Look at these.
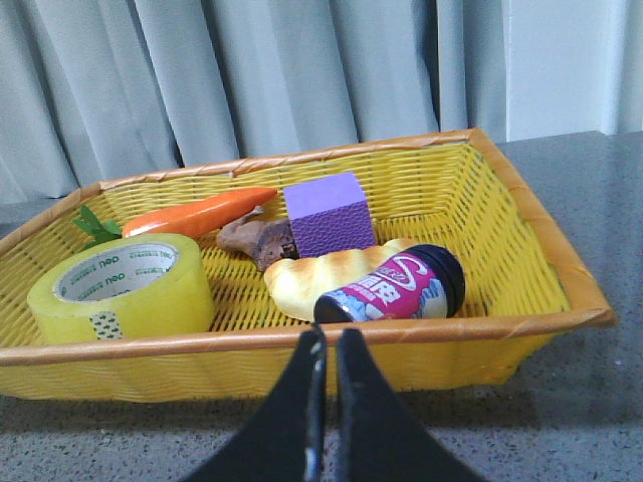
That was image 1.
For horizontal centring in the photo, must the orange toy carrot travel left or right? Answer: Right
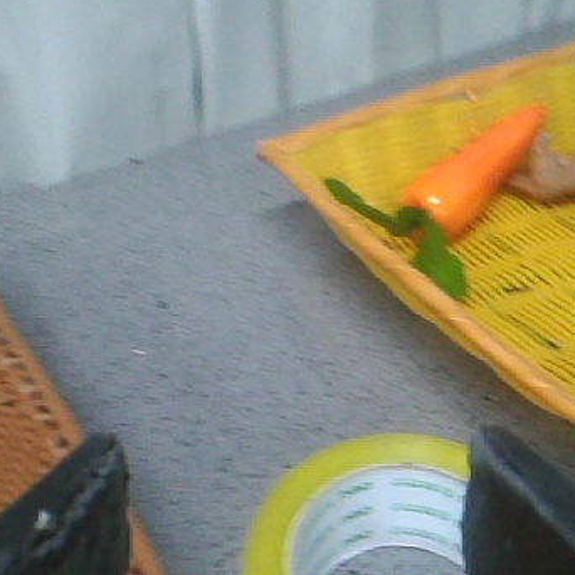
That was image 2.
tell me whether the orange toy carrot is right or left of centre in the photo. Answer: Right
